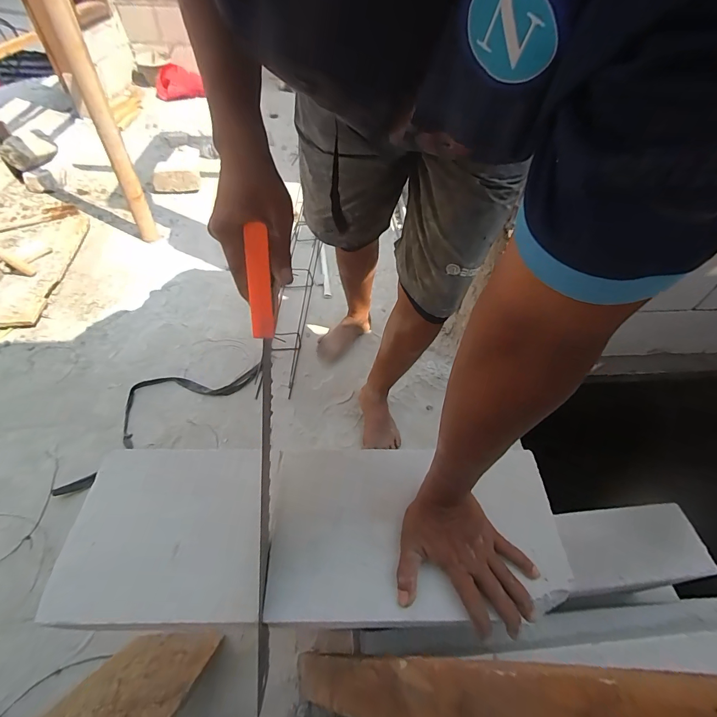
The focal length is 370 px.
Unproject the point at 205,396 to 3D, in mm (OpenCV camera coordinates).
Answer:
(-445, 109, 1063)

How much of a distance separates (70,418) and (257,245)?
39.53 inches

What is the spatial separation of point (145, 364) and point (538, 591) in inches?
45.38

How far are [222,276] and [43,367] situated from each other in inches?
24.70

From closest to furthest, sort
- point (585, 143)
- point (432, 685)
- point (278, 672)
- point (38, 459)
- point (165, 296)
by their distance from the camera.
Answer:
point (585, 143) → point (432, 685) → point (278, 672) → point (38, 459) → point (165, 296)

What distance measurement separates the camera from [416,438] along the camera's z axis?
1018 millimetres

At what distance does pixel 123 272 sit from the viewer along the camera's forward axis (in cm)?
141.7

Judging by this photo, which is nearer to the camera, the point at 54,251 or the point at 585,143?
the point at 585,143

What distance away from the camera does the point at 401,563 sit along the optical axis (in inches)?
16.53

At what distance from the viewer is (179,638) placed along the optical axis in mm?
707

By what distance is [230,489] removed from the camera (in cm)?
49.1

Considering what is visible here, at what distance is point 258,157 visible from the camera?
338 mm

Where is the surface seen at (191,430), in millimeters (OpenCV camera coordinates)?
(-454, 196, 992)

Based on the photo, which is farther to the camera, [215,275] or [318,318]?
[215,275]

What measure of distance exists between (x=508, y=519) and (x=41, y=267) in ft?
5.661

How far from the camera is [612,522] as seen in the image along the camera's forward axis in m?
0.575

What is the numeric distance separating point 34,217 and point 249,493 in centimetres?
192.4

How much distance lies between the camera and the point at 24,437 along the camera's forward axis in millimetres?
986

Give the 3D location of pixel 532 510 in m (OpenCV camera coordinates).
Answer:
(0.244, 0.213, 0.512)

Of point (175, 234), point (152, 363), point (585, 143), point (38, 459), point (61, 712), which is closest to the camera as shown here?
point (585, 143)

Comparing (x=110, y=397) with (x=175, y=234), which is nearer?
(x=110, y=397)

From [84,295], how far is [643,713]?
5.452 ft

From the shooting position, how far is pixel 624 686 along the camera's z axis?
0.545ft
